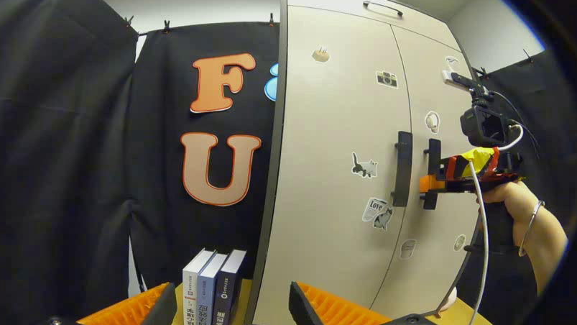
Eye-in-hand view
How far away from the viewer does the spot at (267, 234) sit?
Answer: 38.5 cm.
For this image, determine the depth of the spot at (361, 250).
Answer: 39.8 cm.
What's the camera's distance to the spot at (179, 245)?
Answer: 87.1 cm.
What is the distance between the spot at (267, 234) and the spot at (315, 116), measured point to point?
Answer: 25.1 cm.
Tell me the distance from the camera to the spot at (315, 116).
Answer: 40.7 cm.
How far does the spot at (429, 202) lie from the point of view of this shot?
Answer: 36.2 cm.
For this image, is the spot at (203, 310) less than 70 cm away from the camera? Return a boolean.
Answer: True
I want to know how far the spot at (203, 310) is from the spot at (429, 202).
Answer: 52.4 cm.
